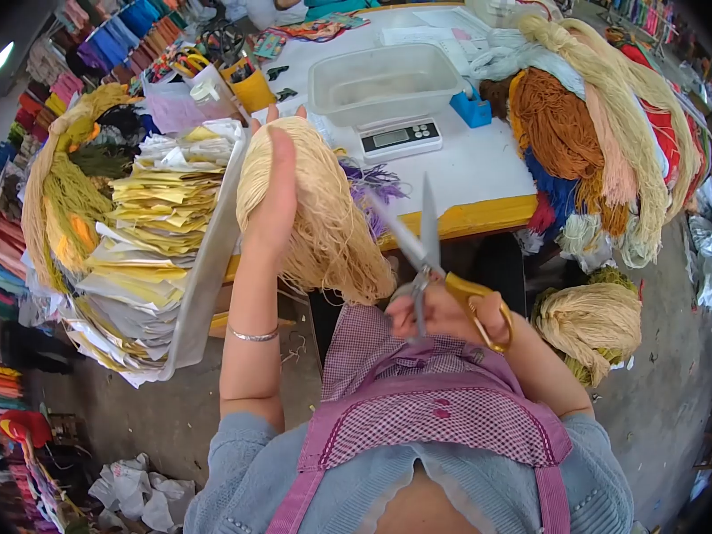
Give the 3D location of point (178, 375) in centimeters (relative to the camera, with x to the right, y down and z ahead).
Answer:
(-86.9, 53.3, 107.6)

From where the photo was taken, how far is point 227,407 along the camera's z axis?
300 mm

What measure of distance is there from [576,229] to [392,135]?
1.262 ft

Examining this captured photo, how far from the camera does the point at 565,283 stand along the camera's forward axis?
86.5 cm

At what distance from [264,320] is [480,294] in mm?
229

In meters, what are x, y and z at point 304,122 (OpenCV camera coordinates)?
(-0.053, -0.152, 0.257)

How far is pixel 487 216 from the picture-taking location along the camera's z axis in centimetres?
41.3

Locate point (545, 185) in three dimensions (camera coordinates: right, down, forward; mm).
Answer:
(331, -142, 382)

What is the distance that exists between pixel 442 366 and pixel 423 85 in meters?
0.542

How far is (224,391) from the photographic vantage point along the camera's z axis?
0.303m

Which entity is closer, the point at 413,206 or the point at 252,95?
the point at 413,206

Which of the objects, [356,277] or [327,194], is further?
[356,277]

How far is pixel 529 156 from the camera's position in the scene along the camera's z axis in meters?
0.390

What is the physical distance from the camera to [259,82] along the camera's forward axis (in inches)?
20.25

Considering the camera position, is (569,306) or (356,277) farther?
(569,306)

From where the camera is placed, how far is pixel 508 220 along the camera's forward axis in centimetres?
41.3

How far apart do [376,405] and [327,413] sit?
0.058 metres

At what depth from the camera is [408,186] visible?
46.3cm

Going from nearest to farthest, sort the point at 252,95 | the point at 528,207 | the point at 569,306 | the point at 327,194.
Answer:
the point at 327,194 < the point at 528,207 < the point at 252,95 < the point at 569,306

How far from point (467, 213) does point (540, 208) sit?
141mm

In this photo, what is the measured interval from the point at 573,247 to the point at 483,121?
30.3 centimetres

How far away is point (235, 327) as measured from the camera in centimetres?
28.6

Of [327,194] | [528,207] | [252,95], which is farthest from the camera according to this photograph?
[252,95]
